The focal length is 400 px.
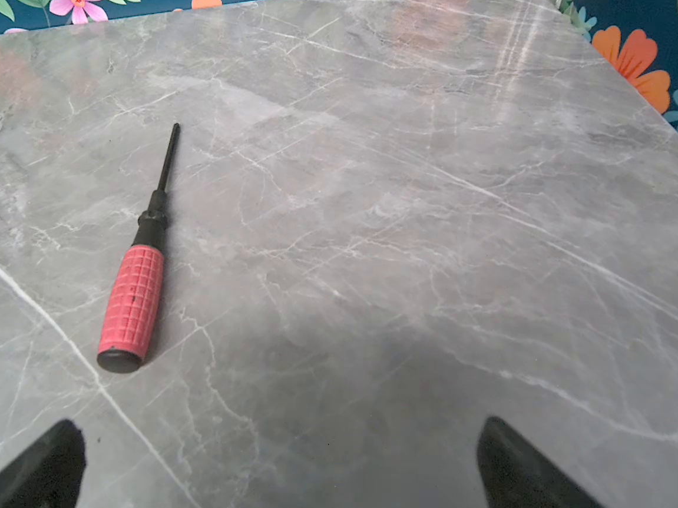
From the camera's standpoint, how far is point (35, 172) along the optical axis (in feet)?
0.757

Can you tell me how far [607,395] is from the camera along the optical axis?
18.0cm

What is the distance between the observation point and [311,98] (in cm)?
27.3

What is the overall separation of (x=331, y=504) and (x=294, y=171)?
15.7 centimetres

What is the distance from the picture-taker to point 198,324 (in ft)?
0.607

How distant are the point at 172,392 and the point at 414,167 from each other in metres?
0.171

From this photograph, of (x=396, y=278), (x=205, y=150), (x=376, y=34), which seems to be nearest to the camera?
(x=396, y=278)

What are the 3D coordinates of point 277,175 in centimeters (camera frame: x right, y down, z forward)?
(-3.8, -4.5, 23.4)

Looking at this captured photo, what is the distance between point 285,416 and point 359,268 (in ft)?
0.242

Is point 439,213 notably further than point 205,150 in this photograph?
No

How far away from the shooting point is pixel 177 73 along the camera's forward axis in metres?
0.290

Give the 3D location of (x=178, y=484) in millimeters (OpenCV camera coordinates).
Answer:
(-62, 82, 153)

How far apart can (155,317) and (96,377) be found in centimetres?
3.5

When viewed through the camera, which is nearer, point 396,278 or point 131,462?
point 131,462

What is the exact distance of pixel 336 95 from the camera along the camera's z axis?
10.86 inches

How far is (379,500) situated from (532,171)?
179 millimetres

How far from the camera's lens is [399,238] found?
215 mm

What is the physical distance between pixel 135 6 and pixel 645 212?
16.23 inches

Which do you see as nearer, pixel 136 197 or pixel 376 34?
pixel 136 197

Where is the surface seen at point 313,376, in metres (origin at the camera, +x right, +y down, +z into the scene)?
(-0.012, 0.048, 0.176)

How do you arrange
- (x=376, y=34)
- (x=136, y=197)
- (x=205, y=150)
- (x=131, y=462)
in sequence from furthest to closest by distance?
(x=376, y=34) > (x=205, y=150) > (x=136, y=197) > (x=131, y=462)

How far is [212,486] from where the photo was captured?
0.503 feet

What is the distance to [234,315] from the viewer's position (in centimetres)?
18.8
